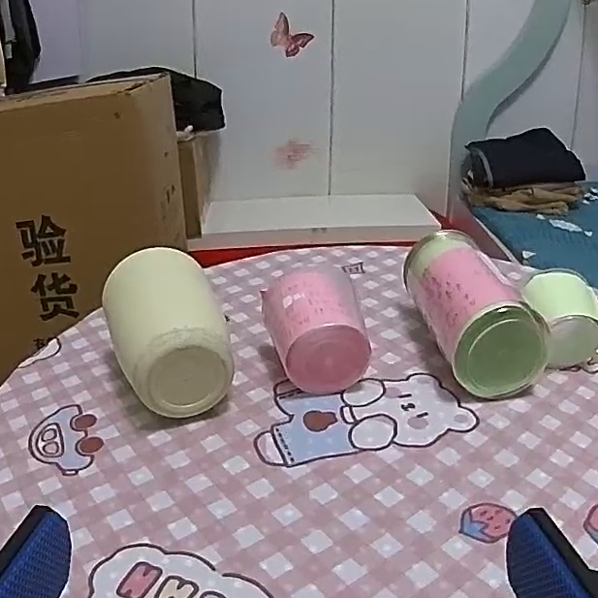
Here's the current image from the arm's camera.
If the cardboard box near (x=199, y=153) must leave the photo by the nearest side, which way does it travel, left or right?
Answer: left
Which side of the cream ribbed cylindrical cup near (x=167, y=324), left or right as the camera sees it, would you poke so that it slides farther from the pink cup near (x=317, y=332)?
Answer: right
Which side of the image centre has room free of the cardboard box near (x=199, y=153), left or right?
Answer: right
